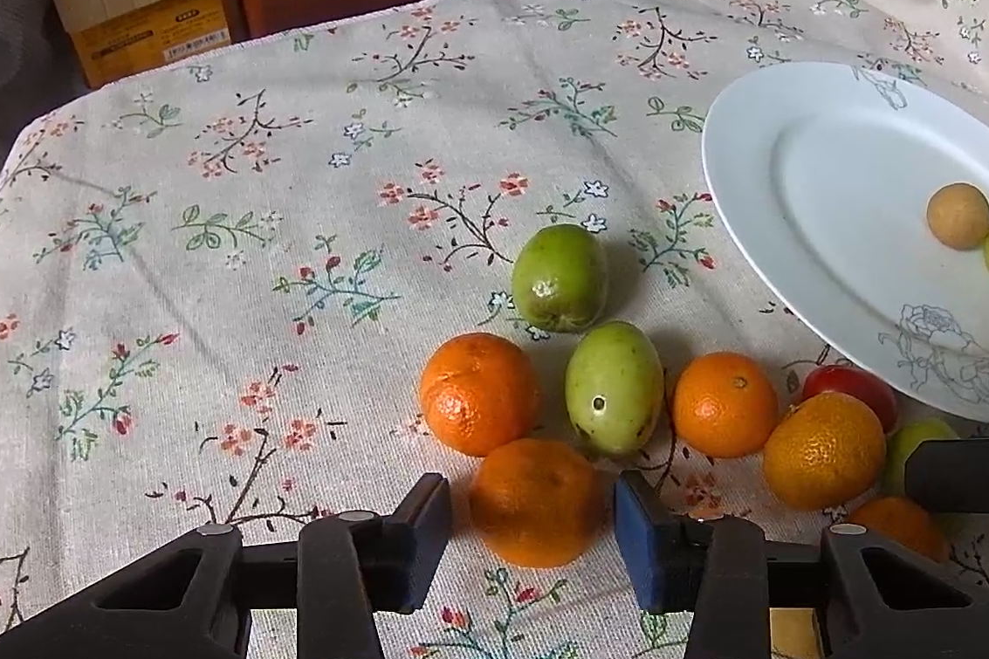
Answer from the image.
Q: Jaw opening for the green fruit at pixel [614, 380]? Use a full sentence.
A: The physical width of the green fruit at pixel [614, 380] comes out to 26 millimeters.
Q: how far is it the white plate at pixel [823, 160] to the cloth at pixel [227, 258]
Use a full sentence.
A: Taking depth into account, the white plate at pixel [823, 160] and the cloth at pixel [227, 258] are 243 millimeters apart.
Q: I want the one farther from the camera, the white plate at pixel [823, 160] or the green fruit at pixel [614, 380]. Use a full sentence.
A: Seen from the camera, of the white plate at pixel [823, 160] and the green fruit at pixel [614, 380] the further one is the white plate.
